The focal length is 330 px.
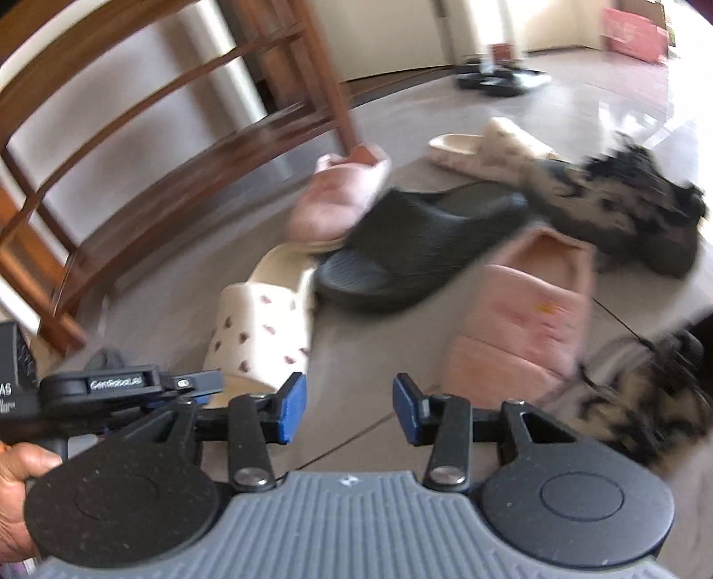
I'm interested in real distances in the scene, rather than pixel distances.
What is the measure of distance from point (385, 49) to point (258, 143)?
2.982 ft

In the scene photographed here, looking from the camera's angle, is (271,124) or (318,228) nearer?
(318,228)

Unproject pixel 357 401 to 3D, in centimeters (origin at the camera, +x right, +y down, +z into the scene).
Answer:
(0.5, 9.4, 30.3)

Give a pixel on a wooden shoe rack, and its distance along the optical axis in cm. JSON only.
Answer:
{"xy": [200, 177], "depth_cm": 57.7}

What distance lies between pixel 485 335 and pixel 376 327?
0.129 meters

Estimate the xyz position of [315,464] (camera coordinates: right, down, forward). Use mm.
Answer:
(-33, 146, 272)

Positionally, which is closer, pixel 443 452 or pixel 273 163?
pixel 443 452

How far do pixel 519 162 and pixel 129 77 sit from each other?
0.901 m

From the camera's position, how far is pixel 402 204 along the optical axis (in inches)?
13.70

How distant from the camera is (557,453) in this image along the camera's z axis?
0.060 m

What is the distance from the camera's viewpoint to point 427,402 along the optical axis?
0.103m

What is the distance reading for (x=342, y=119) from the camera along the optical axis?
1.778 feet

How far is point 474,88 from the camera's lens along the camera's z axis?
2.508 feet

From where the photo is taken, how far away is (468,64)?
2.533ft

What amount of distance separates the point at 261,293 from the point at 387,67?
127.2 centimetres

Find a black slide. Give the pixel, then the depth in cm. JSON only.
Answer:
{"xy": [413, 240], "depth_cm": 33.5}

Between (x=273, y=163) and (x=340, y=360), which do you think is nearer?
(x=340, y=360)

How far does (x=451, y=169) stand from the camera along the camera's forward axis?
1.659 ft

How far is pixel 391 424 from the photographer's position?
0.279 meters

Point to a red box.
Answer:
[633, 31]

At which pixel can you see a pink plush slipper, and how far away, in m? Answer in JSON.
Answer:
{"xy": [338, 196], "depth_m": 0.422}
